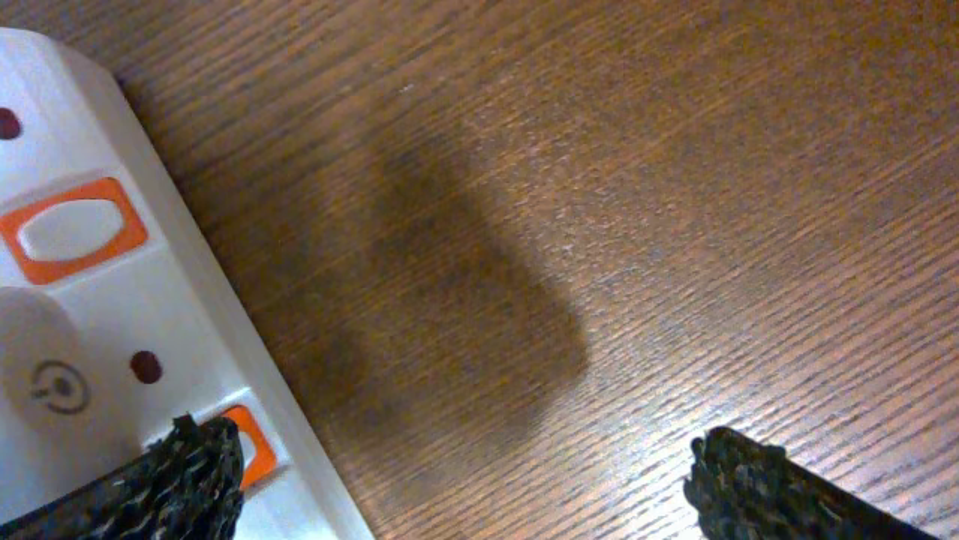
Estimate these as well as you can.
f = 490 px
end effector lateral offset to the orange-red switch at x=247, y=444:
Left by 5 cm.
